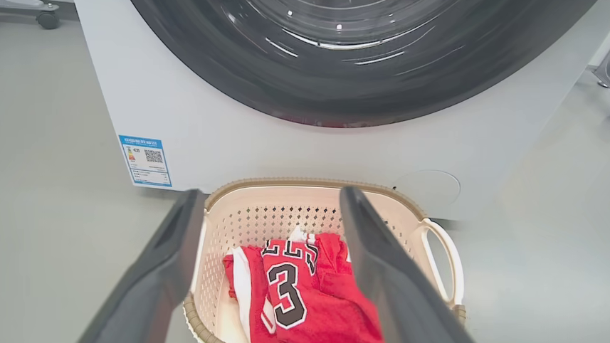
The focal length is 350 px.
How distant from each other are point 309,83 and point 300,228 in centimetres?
20.7

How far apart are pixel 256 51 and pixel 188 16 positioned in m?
0.079

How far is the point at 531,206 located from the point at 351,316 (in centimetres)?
50.3

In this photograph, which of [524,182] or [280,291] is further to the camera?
[524,182]

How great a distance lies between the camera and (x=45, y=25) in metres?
0.850

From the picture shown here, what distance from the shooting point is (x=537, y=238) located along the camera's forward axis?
2.142 ft

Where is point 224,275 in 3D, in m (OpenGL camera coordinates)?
(-0.106, -0.138, -0.457)

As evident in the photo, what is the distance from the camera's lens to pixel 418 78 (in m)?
0.378

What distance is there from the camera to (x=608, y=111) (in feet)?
3.314

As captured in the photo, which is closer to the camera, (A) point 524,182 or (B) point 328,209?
(B) point 328,209

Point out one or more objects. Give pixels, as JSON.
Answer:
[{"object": "washing machine door", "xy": [180, 31]}, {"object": "cream basket", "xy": [265, 218]}]

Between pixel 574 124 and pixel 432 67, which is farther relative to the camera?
pixel 574 124

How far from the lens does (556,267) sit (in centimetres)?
61.3

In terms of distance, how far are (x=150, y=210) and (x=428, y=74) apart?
452mm

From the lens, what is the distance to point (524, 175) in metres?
0.771

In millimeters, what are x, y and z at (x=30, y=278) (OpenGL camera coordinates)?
(-361, -143, -419)

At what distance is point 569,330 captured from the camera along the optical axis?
0.535 m

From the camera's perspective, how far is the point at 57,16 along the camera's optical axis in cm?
89.5
